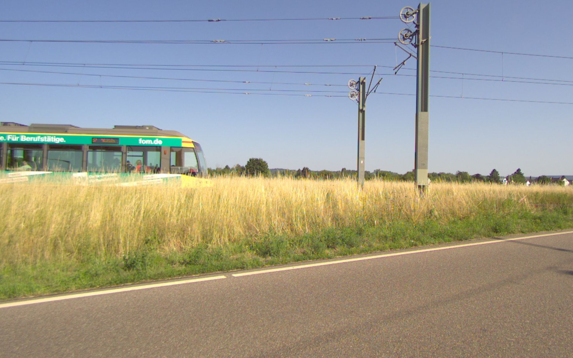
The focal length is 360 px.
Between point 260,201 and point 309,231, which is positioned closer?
point 309,231

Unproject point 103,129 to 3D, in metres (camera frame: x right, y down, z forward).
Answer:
(-8.70, -2.30, 17.29)

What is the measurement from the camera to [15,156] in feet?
64.2

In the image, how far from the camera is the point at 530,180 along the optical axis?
22825 millimetres

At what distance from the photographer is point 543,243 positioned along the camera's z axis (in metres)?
7.54

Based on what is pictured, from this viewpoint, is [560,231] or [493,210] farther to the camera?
[493,210]

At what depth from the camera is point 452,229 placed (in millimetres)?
8426

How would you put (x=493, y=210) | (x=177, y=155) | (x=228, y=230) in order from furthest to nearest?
(x=177, y=155), (x=493, y=210), (x=228, y=230)

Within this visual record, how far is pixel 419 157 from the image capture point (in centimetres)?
1235

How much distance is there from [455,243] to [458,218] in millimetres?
2974

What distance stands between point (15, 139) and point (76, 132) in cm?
270

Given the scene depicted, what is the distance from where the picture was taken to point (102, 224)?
704 cm

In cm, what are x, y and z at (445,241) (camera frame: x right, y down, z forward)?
(348, 133, 765)

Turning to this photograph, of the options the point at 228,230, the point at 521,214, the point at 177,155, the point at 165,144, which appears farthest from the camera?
the point at 165,144

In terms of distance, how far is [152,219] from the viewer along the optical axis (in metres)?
6.88

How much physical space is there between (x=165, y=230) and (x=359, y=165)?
53.1 feet

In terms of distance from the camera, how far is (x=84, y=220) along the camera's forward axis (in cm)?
689

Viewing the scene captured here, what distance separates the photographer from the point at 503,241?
7736 mm

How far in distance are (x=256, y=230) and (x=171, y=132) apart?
37.3ft

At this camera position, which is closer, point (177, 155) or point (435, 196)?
point (435, 196)

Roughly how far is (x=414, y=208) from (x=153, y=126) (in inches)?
515

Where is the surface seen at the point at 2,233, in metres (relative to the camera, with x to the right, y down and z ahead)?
(-4.68, 0.86, 6.10)

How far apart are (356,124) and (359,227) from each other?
47.1 feet
